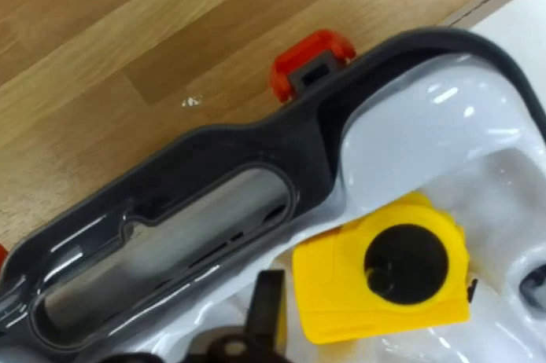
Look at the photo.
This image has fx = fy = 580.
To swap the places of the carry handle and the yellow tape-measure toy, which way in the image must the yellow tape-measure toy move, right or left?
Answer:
Left
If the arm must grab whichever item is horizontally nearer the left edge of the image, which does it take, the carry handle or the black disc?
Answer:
The carry handle
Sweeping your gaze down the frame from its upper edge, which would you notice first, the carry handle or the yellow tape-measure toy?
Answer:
The carry handle
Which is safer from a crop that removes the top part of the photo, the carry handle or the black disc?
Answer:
The black disc
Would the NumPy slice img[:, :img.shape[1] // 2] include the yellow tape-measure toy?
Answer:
No
